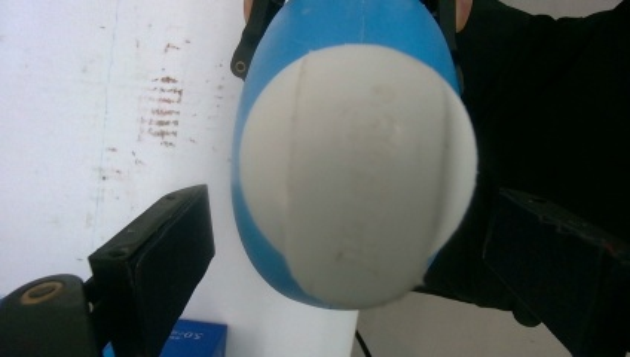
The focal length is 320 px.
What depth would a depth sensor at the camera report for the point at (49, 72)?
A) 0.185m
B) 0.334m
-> B
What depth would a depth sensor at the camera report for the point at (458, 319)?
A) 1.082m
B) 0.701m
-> A
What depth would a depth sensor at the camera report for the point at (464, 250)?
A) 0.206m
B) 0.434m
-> B
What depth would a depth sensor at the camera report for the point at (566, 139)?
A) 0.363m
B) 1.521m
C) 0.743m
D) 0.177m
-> A
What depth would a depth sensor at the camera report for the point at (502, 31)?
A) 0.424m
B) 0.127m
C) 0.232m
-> A
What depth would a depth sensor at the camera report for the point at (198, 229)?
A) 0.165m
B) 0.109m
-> B
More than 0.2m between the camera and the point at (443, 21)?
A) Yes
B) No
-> B
